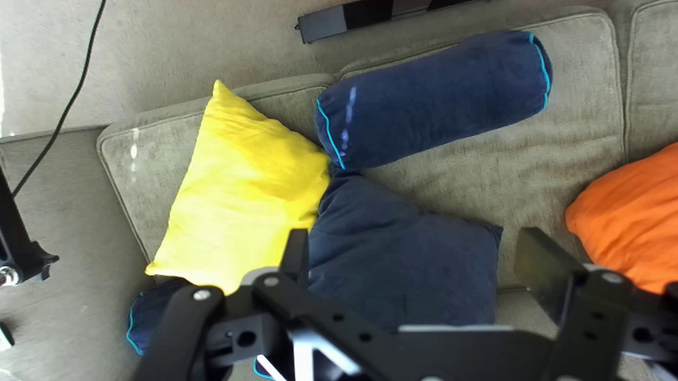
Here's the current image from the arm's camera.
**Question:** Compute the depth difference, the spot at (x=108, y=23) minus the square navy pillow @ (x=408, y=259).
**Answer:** 587 mm

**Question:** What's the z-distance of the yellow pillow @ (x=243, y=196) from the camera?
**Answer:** 737 mm

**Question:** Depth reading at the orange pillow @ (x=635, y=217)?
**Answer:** 712 mm

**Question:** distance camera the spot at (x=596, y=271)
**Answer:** 123 mm

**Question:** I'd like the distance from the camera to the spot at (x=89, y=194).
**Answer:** 870 mm

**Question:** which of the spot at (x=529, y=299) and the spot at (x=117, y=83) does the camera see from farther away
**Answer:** the spot at (x=117, y=83)

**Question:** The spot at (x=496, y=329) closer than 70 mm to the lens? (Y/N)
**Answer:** N

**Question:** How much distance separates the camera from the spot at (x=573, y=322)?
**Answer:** 90 mm

